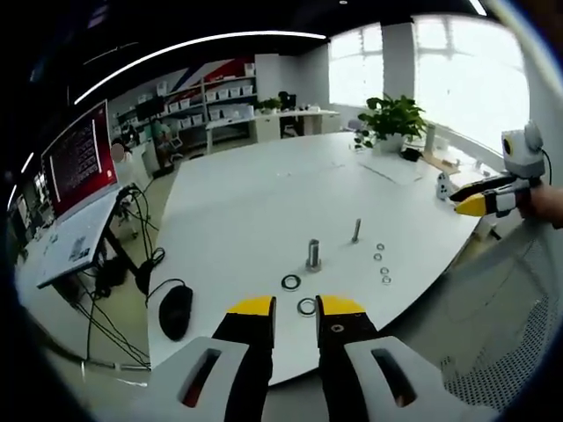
Q1. What's the camera's distance to the surface at (322, 177)?
A1. About 0.677 m

Q2. in the picture how much farther away the surface at (440, 142) is than the surface at (296, 314)
A2. About 0.847 m

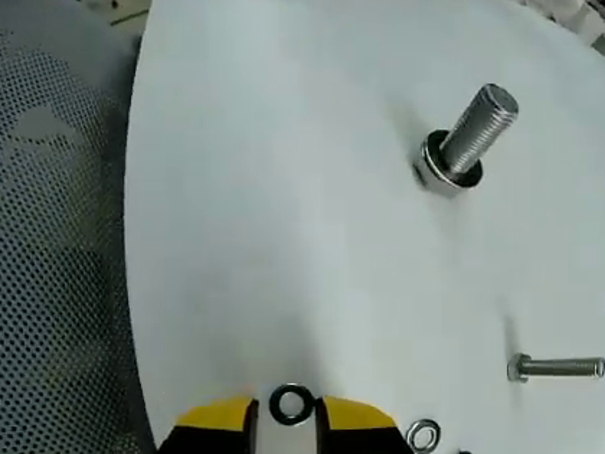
Q3. What's the camera's distance to the surface at (281, 139)?
A3. About 0.161 m

Q4. in the picture how much farther away the surface at (280, 218) is than the surface at (275, 417)
A4. About 0.033 m

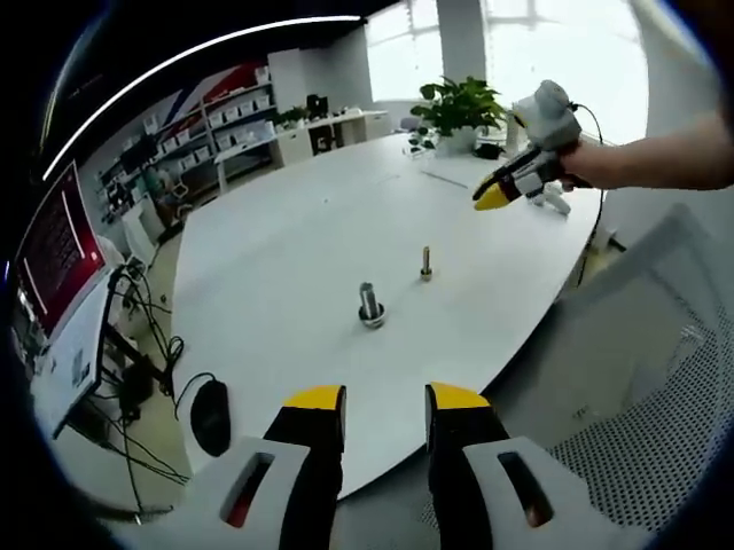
Q5. What's the camera's distance to the surface at (376, 272)?
A5. About 0.416 m

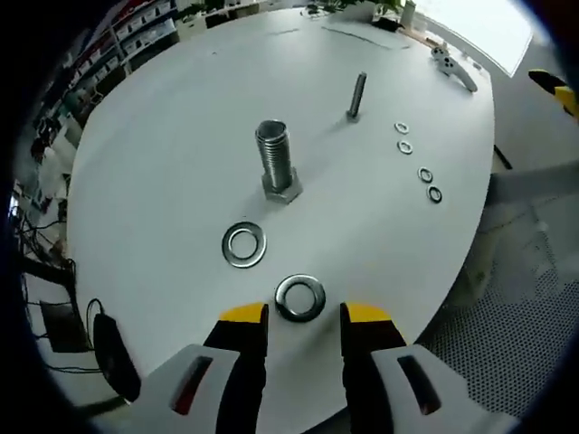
Q6. What's the camera's distance to the surface at (177, 109)?
A6. About 0.210 m

